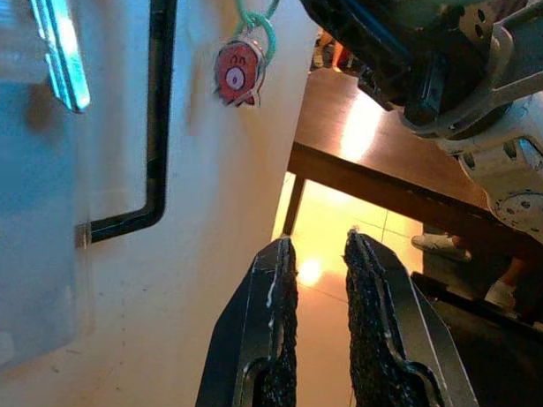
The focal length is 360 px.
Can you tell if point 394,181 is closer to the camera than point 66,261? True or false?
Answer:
False
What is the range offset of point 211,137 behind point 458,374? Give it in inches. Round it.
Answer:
6
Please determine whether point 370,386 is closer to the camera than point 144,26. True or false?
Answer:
True
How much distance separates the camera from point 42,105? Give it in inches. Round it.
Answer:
4
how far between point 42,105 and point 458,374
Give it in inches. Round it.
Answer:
5
